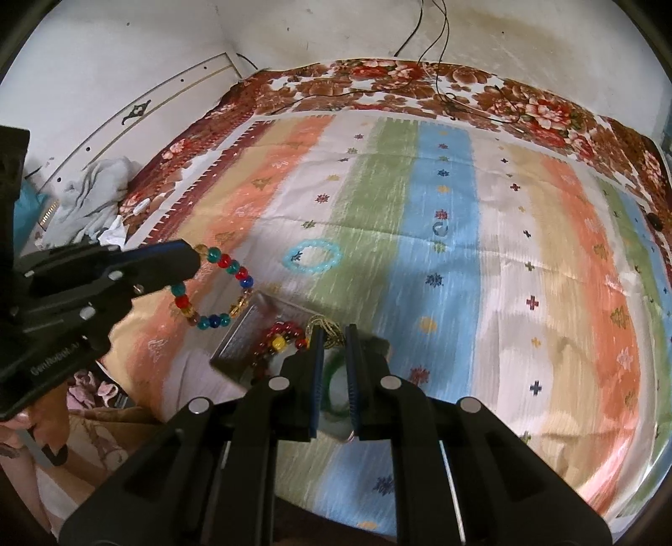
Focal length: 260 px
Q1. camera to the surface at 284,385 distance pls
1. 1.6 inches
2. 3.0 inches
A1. 2

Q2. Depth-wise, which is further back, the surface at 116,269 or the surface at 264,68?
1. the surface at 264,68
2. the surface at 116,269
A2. 1

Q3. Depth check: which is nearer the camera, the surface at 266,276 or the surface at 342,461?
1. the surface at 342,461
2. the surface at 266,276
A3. 1

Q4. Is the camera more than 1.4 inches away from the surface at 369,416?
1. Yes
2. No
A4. 1

